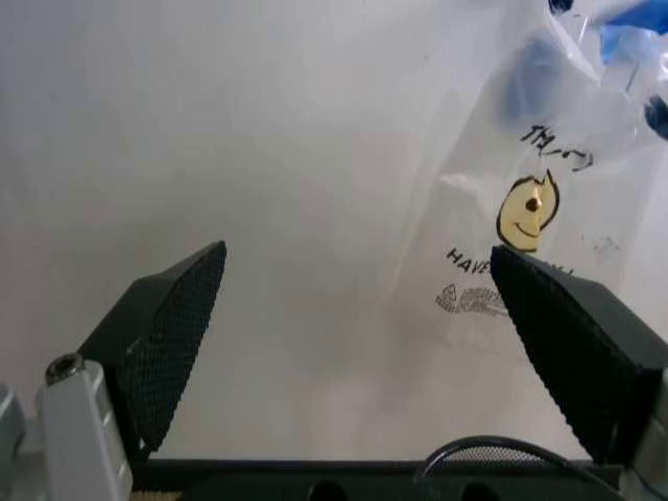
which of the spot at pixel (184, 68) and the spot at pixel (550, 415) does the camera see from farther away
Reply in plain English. I'd go with the spot at pixel (550, 415).
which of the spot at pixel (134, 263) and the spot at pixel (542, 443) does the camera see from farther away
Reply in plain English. I'd go with the spot at pixel (542, 443).
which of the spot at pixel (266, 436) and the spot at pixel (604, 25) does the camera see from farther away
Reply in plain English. I'd go with the spot at pixel (266, 436).
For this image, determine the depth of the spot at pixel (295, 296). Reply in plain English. Maybe 52.4 cm.
